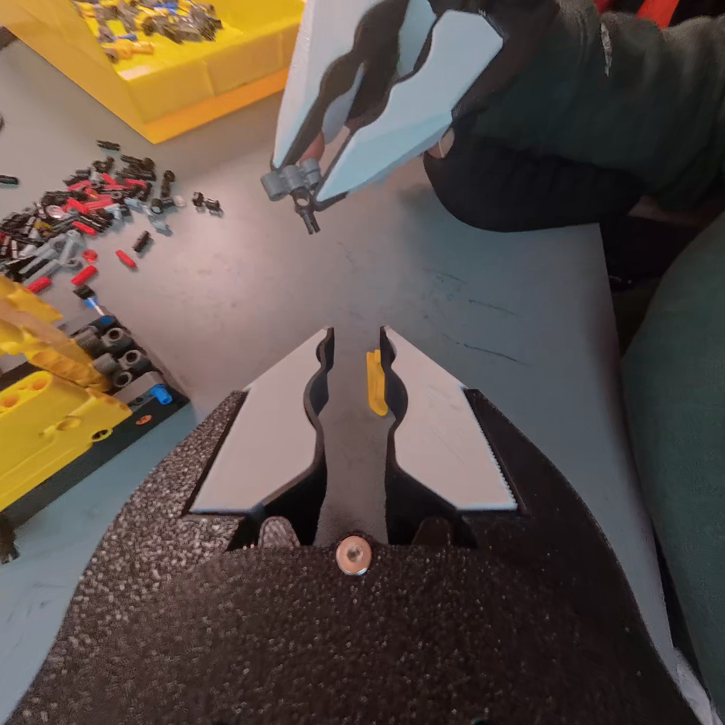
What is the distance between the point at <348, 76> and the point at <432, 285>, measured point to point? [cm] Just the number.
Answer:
12.5
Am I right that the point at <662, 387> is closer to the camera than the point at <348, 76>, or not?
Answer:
No.
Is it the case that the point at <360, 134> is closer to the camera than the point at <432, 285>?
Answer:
Yes.
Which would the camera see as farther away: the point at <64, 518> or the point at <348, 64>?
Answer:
point at <64, 518>
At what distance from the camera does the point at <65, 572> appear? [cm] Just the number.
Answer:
13.2
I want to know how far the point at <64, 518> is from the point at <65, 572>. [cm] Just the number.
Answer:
2.3
